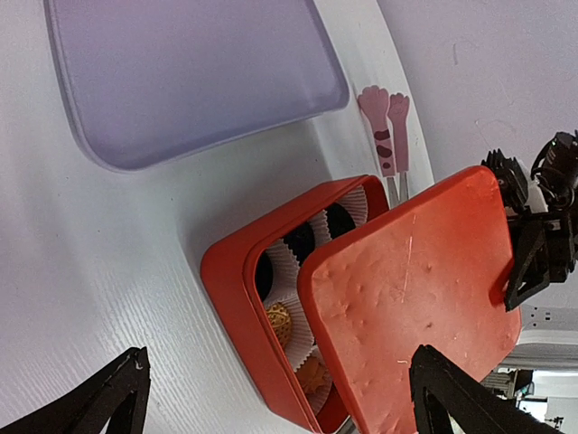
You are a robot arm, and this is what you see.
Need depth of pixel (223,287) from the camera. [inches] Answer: ~7.7 inches.
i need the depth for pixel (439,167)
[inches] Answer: ~23.2 inches.
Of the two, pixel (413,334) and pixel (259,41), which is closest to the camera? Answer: Pixel (413,334).
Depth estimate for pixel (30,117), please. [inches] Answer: ~5.4 inches.
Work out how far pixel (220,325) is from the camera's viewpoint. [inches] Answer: ~8.7 inches.
